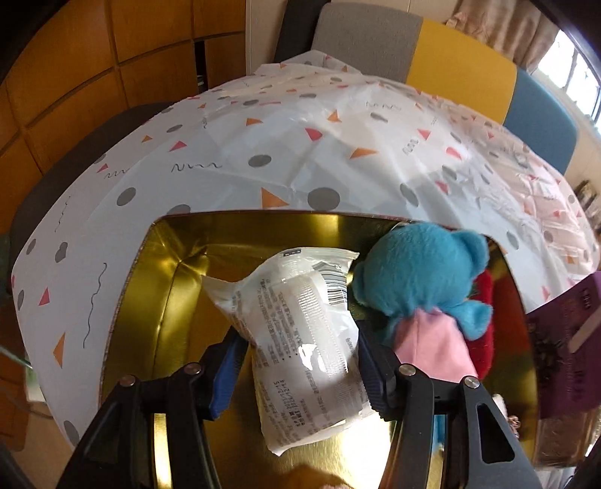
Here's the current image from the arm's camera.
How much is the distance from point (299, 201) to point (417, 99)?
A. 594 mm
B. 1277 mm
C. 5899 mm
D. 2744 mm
A
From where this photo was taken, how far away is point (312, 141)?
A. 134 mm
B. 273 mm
B
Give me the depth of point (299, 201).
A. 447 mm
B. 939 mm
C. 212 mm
C
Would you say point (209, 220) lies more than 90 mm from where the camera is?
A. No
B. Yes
B
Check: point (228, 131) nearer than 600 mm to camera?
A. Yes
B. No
A
